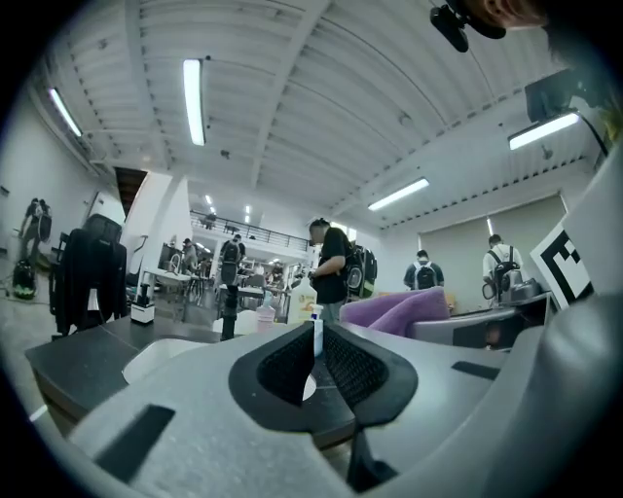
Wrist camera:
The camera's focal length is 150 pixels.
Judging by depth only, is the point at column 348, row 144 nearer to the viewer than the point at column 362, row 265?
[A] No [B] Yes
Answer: A
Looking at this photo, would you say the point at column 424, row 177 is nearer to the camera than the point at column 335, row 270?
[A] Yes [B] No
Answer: B
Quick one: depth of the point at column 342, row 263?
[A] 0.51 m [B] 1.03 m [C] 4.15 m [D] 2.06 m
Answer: B
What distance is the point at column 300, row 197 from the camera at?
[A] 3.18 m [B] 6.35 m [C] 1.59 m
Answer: A
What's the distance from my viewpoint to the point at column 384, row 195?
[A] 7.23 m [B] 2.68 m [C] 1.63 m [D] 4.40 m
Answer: B
